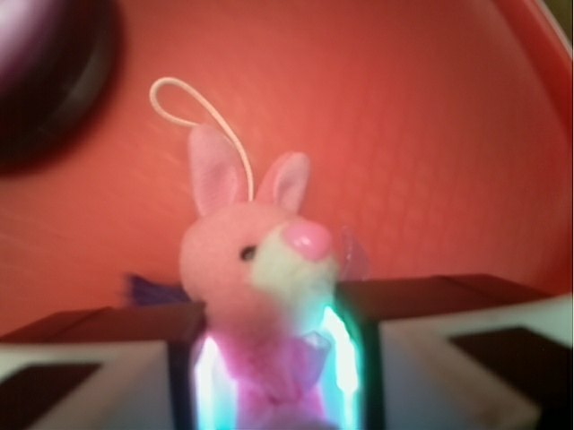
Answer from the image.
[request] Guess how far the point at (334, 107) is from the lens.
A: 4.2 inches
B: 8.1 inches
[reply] A
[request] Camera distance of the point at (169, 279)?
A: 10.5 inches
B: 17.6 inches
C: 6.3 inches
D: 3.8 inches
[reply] D
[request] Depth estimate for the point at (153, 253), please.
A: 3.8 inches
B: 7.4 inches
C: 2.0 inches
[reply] A
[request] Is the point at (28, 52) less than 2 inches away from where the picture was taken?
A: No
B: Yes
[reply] A
